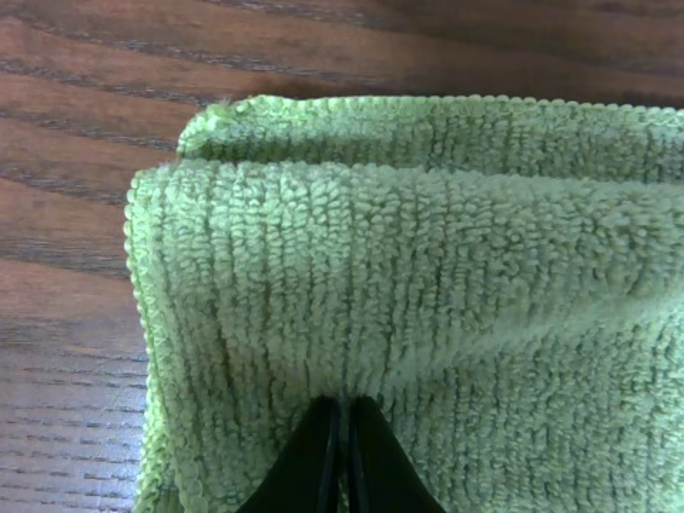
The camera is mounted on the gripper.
**For this image, is the point at 180,382 less than 6 centimeters away from the camera? Answer yes or no.**
No.

**does the point at 109,325 exceed 6 centimeters in distance from the camera
Answer yes or no.**
Yes.

**Along the viewing direction, how far away is the point at 319,190, in cm?**
Roughly 8.2 centimeters.

**what depth is the point at 114,117 at
Measure in cm.**
Maybe 9.4 centimeters.

**Give me the range from the camera to the point at 469,359. Measure in cm.**
That's 8.7 centimeters.

**Camera-to-point at 442,255 range, in cm?**
Approximately 8.2 centimeters.

